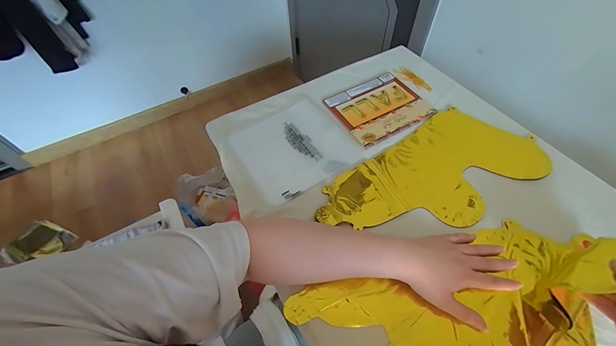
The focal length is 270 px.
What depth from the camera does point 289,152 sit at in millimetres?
531

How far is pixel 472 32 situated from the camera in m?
0.723

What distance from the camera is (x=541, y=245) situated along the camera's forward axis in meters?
0.409

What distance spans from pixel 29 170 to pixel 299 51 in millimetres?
1597

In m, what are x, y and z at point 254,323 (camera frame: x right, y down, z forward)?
(-0.116, 0.325, 0.581)

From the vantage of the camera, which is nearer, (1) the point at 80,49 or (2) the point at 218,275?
(2) the point at 218,275

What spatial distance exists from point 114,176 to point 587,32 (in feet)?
6.213

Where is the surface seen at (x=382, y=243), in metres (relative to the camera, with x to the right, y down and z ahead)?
(0.102, 0.096, 0.368)

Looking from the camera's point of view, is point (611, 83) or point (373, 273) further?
point (611, 83)

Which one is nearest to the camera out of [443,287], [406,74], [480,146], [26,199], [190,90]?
[443,287]

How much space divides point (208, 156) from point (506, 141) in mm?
1462

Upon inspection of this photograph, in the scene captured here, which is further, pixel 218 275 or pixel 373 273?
pixel 373 273

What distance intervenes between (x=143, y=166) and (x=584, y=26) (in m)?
1.816

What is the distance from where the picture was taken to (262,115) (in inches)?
23.54

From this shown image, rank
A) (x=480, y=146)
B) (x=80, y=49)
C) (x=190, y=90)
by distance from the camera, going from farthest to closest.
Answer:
(x=190, y=90) > (x=80, y=49) > (x=480, y=146)

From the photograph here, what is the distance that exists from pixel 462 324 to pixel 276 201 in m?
0.324

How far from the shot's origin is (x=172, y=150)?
1545 millimetres

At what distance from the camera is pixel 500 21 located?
0.670m

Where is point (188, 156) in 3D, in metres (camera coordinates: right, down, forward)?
(-0.701, -0.097, 1.577)

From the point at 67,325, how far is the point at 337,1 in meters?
1.827

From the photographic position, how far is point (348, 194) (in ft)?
1.546

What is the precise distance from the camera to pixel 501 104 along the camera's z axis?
0.749 meters

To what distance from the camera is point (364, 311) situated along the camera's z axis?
37.1cm
